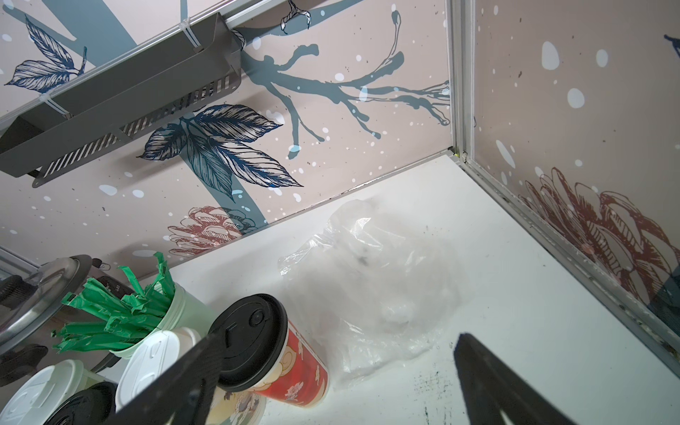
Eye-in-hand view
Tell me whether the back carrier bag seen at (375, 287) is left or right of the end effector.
Looks like right.
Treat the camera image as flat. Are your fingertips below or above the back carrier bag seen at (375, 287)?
The fingertips appear below the back carrier bag seen at (375, 287) in the camera image.
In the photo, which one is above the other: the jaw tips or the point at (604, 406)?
The jaw tips appear above the point at (604, 406) in the photo.
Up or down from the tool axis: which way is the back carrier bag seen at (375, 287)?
Shift down.
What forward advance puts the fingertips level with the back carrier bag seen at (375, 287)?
Something like 26.5 centimetres.
